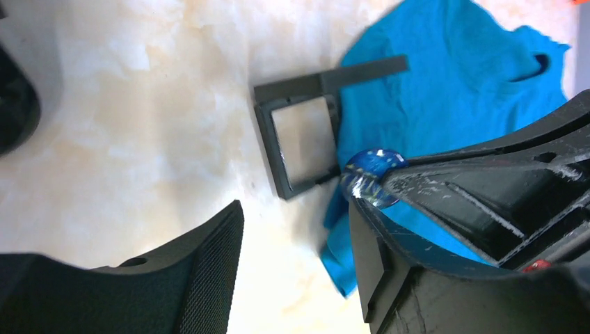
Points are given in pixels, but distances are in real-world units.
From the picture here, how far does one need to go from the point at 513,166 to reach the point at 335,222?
5.04 inches

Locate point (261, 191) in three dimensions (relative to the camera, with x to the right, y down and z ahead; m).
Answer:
(-0.026, 0.017, 0.210)

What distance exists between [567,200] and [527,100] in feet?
1.212

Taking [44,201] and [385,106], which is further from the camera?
[385,106]

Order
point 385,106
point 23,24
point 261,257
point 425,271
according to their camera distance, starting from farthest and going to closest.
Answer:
point 385,106, point 261,257, point 23,24, point 425,271

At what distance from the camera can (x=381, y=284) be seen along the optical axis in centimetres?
9.3

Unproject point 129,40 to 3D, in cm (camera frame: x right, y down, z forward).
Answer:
(-9.1, -6.7, 15.9)

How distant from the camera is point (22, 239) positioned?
14.0 cm

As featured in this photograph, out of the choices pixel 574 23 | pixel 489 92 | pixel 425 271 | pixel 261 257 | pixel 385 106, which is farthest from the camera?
pixel 574 23

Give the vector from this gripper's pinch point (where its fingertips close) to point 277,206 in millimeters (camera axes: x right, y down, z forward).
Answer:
(-16, 9, 69)

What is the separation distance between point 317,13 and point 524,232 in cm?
19.6

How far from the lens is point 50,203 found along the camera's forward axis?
0.474 ft

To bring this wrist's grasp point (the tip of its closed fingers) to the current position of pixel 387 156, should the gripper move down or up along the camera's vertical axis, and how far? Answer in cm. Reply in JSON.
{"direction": "up", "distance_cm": 2.5}

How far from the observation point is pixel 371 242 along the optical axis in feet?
0.340

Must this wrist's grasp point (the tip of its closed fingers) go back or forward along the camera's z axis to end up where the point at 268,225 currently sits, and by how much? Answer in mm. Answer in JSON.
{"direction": "forward", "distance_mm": 65}

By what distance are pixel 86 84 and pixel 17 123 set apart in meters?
0.037

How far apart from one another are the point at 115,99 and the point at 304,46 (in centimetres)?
13.1

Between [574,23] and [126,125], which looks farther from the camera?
[574,23]

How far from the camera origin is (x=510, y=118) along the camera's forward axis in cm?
41.6

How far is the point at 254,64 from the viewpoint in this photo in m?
0.201

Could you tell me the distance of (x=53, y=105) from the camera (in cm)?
14.3

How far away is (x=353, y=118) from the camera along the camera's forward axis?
9.62 inches

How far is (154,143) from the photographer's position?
0.169m

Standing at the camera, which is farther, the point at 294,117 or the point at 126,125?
the point at 294,117

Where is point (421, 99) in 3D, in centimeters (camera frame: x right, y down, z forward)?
(12.3, -6.8, 30.2)

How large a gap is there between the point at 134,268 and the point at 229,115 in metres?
0.141

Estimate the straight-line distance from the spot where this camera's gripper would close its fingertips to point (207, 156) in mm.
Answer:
73
